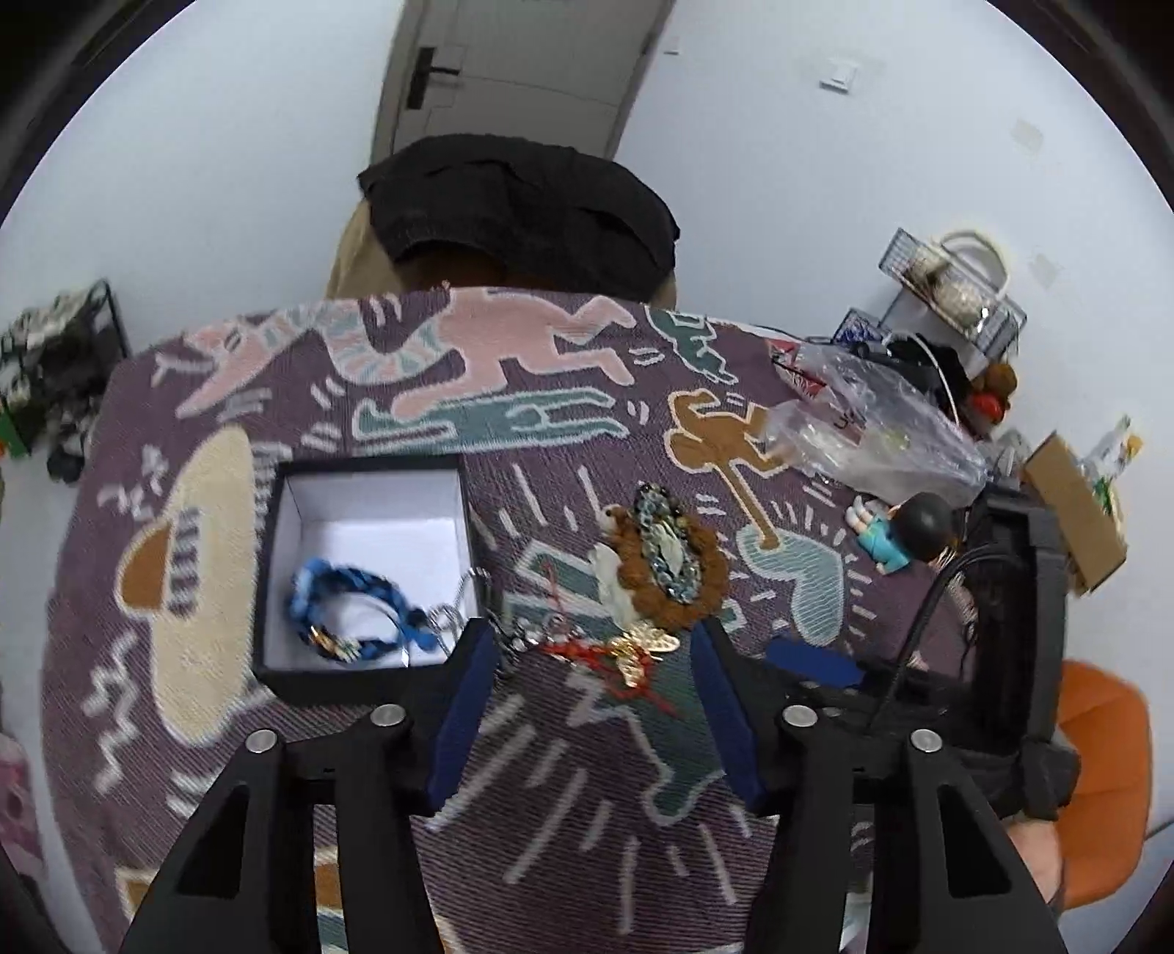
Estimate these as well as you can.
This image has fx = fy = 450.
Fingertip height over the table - 0.114 meters
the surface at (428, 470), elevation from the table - 0.049 meters
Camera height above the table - 0.233 meters
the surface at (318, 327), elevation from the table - 0.017 meters
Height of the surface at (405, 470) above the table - 0.049 meters
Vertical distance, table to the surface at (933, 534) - 0.067 meters
